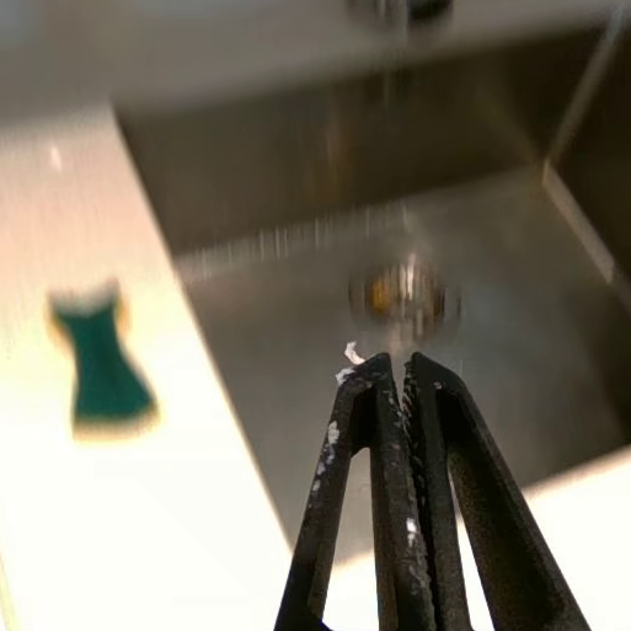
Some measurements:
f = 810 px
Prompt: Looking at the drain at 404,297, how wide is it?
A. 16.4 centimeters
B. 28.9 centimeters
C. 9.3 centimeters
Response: C

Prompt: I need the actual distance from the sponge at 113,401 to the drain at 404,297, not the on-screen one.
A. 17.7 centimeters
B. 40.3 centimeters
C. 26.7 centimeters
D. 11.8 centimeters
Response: B

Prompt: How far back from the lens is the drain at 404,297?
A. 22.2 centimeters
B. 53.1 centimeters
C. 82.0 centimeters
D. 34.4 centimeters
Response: C

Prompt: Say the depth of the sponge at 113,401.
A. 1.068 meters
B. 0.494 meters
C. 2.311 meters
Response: B

